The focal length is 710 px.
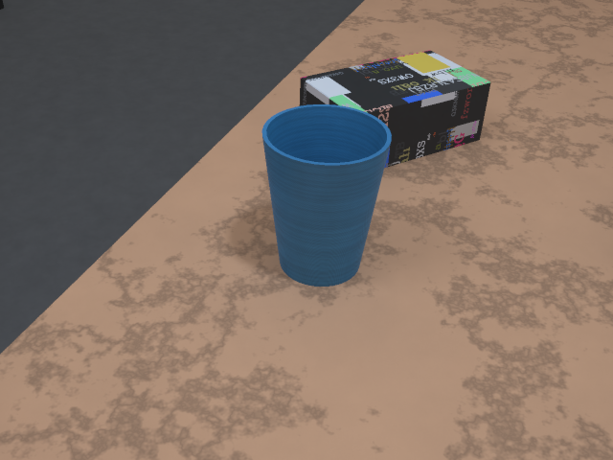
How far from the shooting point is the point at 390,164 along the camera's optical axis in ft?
2.217

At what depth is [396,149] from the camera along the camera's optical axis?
67.0cm

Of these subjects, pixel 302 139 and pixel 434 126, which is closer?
pixel 302 139

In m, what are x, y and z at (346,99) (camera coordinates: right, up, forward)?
(0.036, 0.119, 0.647)

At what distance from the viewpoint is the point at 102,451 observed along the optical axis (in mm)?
404

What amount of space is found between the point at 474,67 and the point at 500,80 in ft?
0.143

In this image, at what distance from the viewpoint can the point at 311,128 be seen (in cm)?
53.1

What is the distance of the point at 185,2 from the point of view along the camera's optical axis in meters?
3.413

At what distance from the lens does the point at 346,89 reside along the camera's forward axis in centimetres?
66.4

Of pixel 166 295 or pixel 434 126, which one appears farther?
pixel 434 126

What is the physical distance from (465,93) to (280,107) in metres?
0.204

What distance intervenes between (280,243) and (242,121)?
0.256m

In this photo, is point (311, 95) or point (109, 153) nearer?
point (311, 95)

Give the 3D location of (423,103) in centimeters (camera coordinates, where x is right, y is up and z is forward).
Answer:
(10.8, 11.7, 65.7)

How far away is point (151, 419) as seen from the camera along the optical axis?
0.424 metres

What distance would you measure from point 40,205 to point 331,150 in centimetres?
160.7

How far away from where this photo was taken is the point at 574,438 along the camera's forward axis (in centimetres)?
42.3
